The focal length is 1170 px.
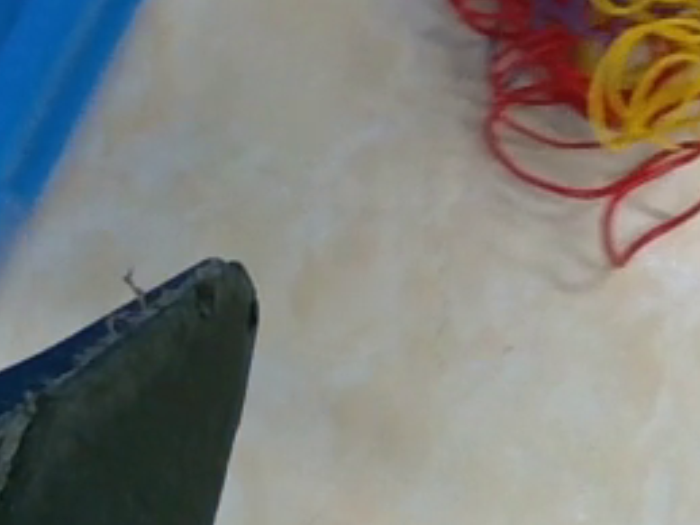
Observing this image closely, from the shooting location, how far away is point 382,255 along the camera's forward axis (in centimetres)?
34.7

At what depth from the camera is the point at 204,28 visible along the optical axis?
0.356 metres

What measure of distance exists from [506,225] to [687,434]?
82mm

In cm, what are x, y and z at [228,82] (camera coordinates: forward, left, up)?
(35.3, 3.4, 5.3)

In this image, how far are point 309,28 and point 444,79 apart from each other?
4.3 cm

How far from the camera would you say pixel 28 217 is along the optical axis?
1.125 feet

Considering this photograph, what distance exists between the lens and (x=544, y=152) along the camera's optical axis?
355 mm

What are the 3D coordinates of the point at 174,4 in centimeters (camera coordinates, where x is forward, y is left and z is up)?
(35.7, 5.1, 7.7)

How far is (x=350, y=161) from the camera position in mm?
351

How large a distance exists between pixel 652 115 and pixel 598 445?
98 mm

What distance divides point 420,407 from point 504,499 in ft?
0.115

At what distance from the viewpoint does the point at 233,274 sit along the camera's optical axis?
0.150 meters

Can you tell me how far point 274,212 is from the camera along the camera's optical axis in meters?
0.347

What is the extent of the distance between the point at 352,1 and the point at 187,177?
0.073m

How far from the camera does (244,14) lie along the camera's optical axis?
1.172 feet

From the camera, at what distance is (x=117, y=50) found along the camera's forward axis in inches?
13.91

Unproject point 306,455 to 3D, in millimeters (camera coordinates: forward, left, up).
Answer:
(336, 10, -52)
